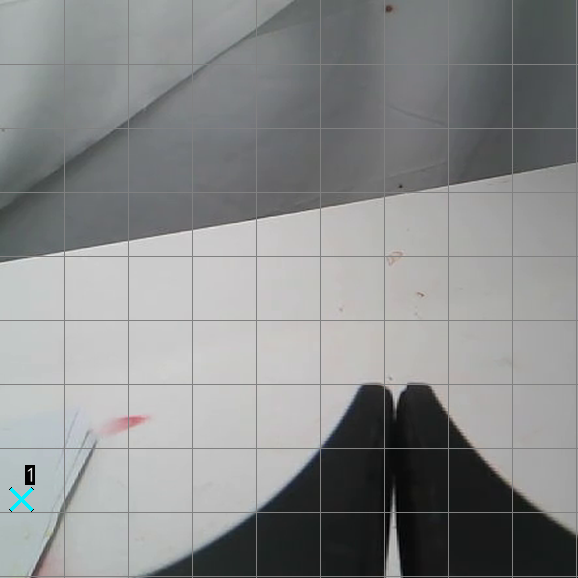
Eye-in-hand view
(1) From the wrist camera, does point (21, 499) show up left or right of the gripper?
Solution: left
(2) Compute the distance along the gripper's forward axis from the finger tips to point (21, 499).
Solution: 209 mm
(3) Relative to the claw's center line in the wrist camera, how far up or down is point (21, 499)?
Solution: 172 mm down
